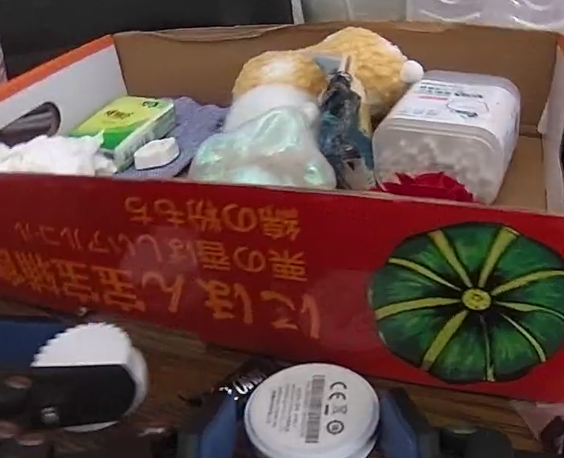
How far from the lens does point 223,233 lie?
0.165 m

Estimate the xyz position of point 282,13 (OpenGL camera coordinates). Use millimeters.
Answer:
(-1, 179, -447)

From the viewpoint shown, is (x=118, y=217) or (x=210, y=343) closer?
(x=118, y=217)

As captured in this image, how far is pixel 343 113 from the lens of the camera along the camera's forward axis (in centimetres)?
25.0

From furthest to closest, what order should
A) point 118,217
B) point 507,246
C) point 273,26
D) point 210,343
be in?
1. point 273,26
2. point 210,343
3. point 118,217
4. point 507,246

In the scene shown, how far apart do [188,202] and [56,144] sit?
14.4cm

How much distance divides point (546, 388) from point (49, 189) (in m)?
0.172

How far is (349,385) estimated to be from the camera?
0.525 feet

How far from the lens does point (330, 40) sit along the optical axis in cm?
31.0

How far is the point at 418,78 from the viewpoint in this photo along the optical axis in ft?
0.977

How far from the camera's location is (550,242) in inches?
5.03

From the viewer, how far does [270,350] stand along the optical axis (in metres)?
0.188

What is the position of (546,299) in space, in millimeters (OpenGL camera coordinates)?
(69, -18, -136)

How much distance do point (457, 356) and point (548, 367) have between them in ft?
0.091

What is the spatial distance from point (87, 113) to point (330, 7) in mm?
192

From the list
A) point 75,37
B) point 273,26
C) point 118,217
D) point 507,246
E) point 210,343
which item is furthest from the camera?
point 75,37

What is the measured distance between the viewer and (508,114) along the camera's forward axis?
10.34 inches

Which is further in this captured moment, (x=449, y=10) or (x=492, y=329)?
(x=449, y=10)

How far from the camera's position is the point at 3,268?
0.225 meters

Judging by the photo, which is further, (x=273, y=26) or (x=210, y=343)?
(x=273, y=26)

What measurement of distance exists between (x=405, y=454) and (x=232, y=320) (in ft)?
0.316

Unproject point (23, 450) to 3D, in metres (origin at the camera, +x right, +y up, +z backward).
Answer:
(-0.043, -0.035, -0.081)

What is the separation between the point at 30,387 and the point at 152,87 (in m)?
0.314
